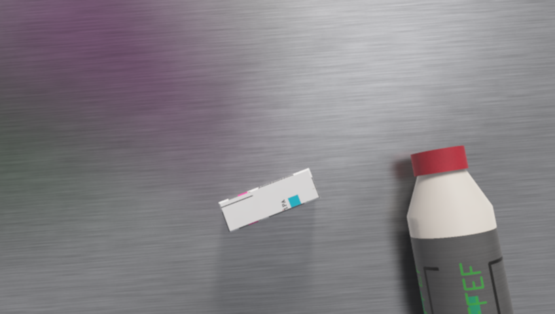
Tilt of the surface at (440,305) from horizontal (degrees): 54°
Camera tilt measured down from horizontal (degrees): 85°
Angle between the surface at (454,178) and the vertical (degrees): 66°
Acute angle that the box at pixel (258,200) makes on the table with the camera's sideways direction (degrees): 21°
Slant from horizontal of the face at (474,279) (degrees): 4°
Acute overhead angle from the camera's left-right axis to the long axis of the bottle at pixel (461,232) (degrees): 81°
